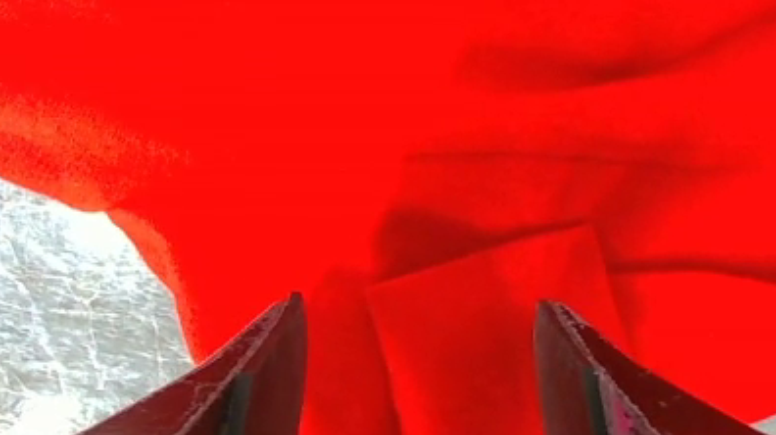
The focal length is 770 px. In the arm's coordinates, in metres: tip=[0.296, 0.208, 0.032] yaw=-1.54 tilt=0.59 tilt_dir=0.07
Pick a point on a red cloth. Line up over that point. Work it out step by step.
Red cloth: pixel (430, 36)
Where the gripper would land: (420, 303)
Offset right in the image ≈ 0.003 m
Offset up in the image ≈ 0.053 m
Image right, in the arm's axes = (cos(yaw), sin(yaw)) = (cos(-1.54), sin(-1.54)) = (0.031, -1.000)
Image up, in the arm's axes = (-sin(yaw), cos(yaw)) = (1.000, 0.031)
Move = offset right × image right + offset up × image up = 0.003 × (0.031, -1.000) + 0.053 × (1.000, 0.031) = (0.053, -0.001) m
Goal = tip + move = (0.296, 0.208) + (0.053, -0.001) = (0.349, 0.207) m
Distance to move = √(0.053² + (-0.001)²) = 0.053 m
Lined up to begin with (within 0.02 m)? 0.053 ≥ 0.02, so no
